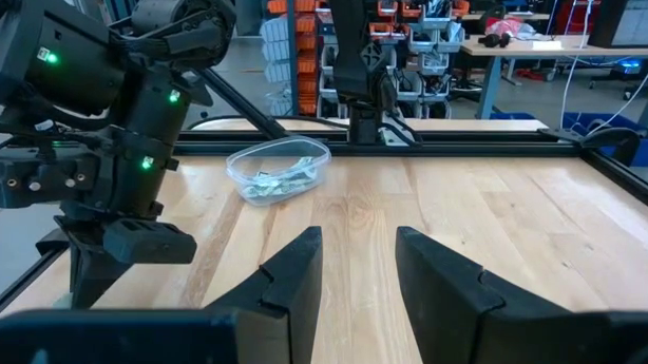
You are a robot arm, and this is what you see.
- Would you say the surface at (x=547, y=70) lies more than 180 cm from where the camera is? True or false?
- true
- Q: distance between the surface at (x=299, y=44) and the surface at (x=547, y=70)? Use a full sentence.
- The segment joining the surface at (x=299, y=44) and the surface at (x=547, y=70) has a length of 339.8 cm.
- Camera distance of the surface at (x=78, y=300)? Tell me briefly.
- The surface at (x=78, y=300) is at a depth of 27.4 cm.
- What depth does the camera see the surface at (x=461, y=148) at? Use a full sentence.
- Looking through the camera, the surface at (x=461, y=148) is about 57.5 cm away.
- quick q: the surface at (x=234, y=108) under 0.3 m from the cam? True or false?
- false
